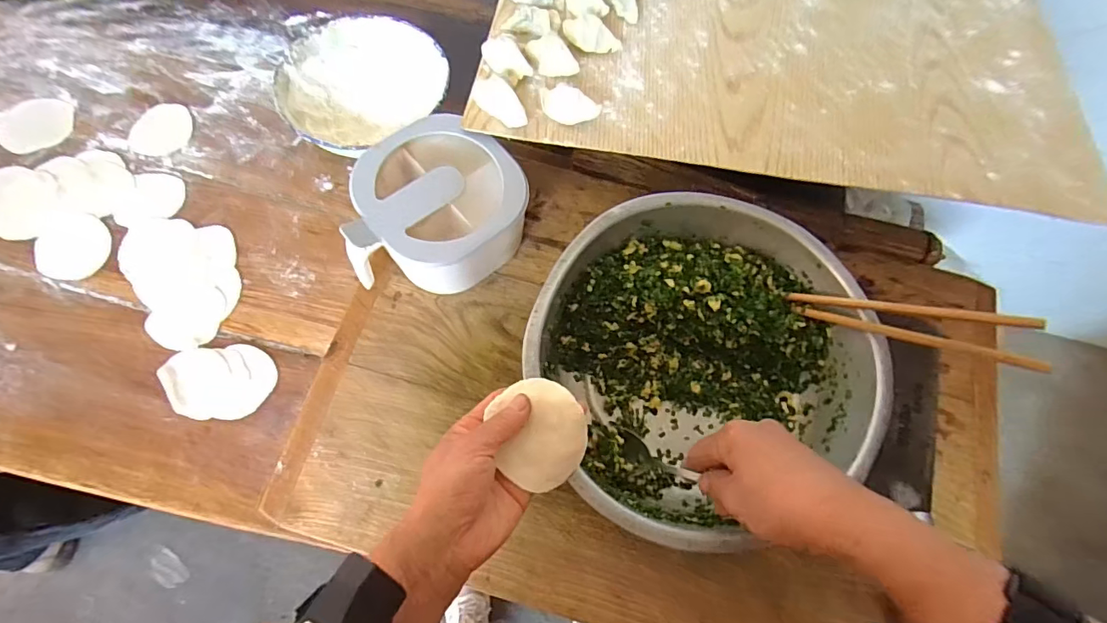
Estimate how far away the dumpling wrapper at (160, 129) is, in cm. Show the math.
Endpoints: (129, 131), (193, 131)
Physical size ≈ 7.6 cm
Size in pixels = 193 - 129 = 64 px
Focal length ≈ 490 px
Distance = focal length × physical size / size in pixels = 490 × 7.6 / 64 = 58.2 cm
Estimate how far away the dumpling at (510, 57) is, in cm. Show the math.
Endpoints: (493, 37), (519, 79)
Physical size ≈ 4.6 cm
Size in pixels = √((519 - 493)² + (79 - 37)²) = 49 px
Distance = focal length × physical size / size in pixels = 490 × 4.6 / 49 = 46.0 cm
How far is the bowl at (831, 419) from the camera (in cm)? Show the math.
Endpoints: (520, 366), (892, 366)
Physical size ≈ 31.9 cm
Size in pixels = 892 - 520 = 372 px
Distance = focal length × physical size / size in pixels = 490 × 31.9 / 372 = 42.0 cm
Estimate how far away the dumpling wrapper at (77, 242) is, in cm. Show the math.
Endpoints: (33, 246), (112, 246)
Physical size ≈ 8.3 cm
Size in pixels = 112 - 33 = 79 px
Distance = focal length × physical size / size in pixels = 490 × 8.3 / 79 = 51.5 cm
